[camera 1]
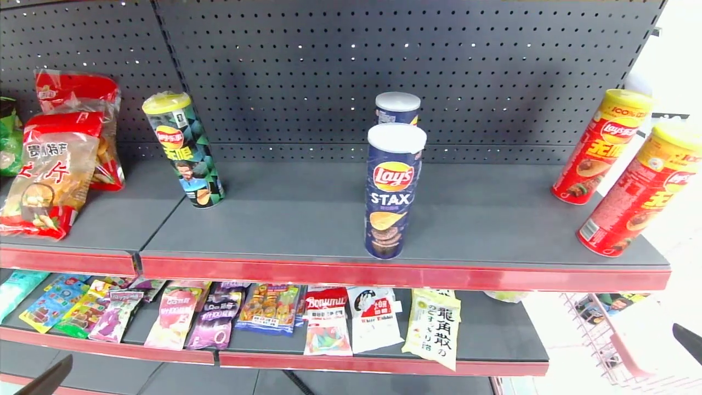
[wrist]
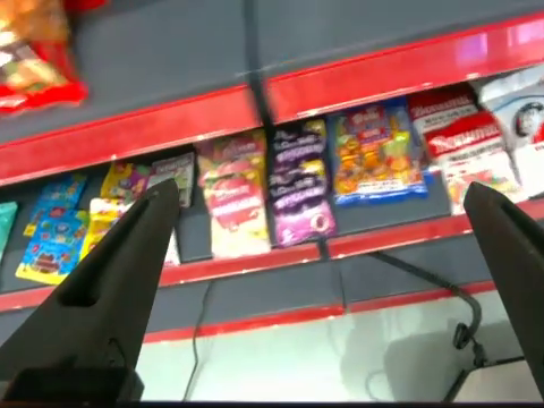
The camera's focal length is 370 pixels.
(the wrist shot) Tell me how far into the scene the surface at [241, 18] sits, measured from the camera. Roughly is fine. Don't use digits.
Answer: three hundred forty-nine millimetres
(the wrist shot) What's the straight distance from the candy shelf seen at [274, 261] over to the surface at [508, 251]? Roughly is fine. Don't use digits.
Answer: six hundred thirteen millimetres
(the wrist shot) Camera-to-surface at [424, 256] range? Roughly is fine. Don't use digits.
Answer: nine hundred seventy-five millimetres
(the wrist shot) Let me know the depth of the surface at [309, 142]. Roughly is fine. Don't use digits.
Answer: seven hundred thirty-three millimetres
